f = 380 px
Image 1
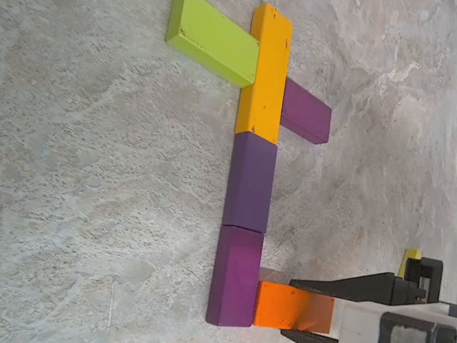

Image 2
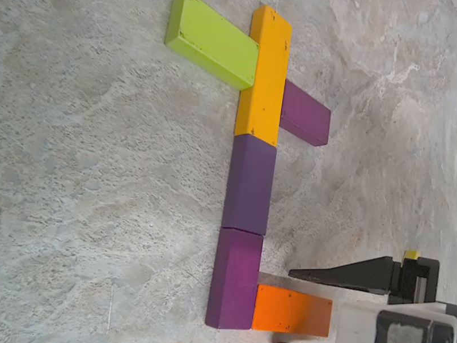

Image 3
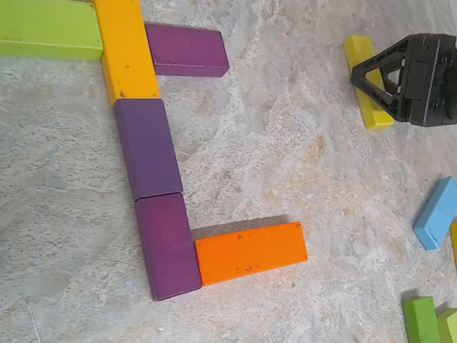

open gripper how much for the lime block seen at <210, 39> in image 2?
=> ~3.4 centimeters
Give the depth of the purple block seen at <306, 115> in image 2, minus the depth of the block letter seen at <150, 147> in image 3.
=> 6.2 centimeters
